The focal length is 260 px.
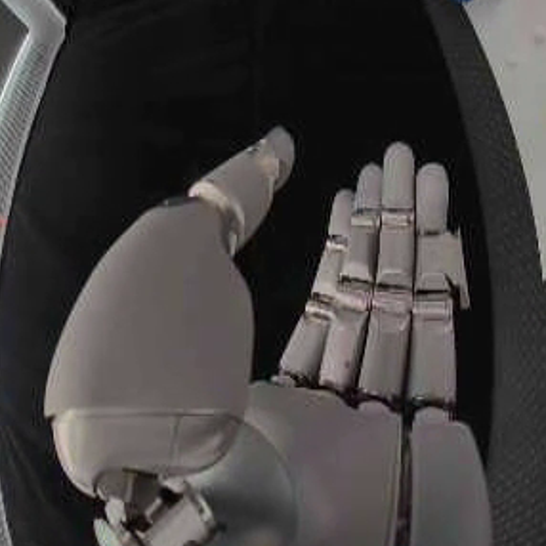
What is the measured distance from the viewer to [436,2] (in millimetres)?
263

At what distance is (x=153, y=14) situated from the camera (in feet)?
2.794

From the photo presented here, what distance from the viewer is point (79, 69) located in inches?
35.71

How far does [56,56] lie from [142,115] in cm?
108.1

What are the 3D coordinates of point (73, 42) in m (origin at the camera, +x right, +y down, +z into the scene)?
(-1.164, -1.035, 0.989)

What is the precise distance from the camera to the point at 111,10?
952 millimetres

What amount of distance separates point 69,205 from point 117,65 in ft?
1.690

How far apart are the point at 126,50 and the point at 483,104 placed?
122.9cm

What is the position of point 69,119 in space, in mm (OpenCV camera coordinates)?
(-895, -516, 846)

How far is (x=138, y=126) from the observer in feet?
2.411

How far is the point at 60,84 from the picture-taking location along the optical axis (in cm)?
93.0

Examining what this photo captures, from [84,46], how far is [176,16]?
63.0 cm

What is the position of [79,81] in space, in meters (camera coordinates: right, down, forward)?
(-0.923, -0.704, 0.884)

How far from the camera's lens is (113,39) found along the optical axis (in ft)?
2.903

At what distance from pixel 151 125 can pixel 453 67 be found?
2.632 feet

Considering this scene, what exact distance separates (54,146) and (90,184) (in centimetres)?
39.2

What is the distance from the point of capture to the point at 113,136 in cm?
75.5

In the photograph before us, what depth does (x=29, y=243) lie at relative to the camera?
785mm
